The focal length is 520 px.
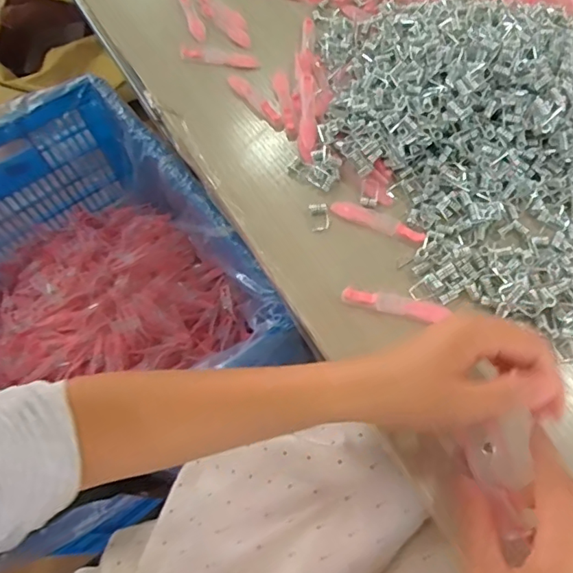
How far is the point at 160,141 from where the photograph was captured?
919 millimetres

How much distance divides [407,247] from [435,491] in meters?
0.166

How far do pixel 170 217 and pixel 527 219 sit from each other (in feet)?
2.887

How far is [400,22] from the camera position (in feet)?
1.476

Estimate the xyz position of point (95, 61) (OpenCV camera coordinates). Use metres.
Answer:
(-0.559, -0.663, 1.484)

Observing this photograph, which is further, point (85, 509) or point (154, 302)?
point (154, 302)

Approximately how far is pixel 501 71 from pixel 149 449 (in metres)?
0.374

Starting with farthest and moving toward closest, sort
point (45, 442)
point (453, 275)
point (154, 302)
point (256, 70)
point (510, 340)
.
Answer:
point (154, 302) → point (256, 70) → point (453, 275) → point (45, 442) → point (510, 340)

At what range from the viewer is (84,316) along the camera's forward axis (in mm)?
934

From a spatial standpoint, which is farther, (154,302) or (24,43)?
(24,43)

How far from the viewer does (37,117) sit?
1006 mm

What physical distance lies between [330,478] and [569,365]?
0.579ft

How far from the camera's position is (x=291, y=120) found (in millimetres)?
454

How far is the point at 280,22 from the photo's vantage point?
519 millimetres

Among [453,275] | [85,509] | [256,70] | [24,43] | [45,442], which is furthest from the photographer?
[24,43]

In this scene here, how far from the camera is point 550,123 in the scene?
1.231 feet

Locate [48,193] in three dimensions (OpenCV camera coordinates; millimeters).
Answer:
(-526, -212, 1173)

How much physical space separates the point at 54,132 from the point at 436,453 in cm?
100.8

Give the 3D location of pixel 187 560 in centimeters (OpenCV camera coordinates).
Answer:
(-7.1, 19.9, 41.9)

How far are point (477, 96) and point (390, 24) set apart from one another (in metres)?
0.124

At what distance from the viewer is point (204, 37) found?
1.721 ft

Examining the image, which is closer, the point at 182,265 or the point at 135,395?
the point at 135,395

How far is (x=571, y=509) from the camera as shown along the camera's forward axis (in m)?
0.240
